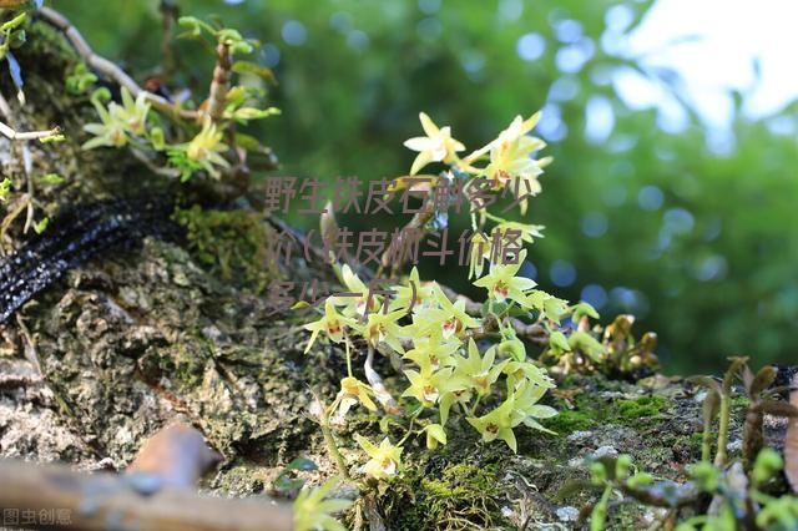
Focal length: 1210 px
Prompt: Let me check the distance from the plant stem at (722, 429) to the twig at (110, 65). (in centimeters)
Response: Close to 46.6 centimetres.

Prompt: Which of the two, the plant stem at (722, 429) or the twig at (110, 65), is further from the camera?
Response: The more distant is the twig.

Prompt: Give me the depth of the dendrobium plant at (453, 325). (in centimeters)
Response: The camera is 61.3 centimetres from the dendrobium plant at (453, 325).

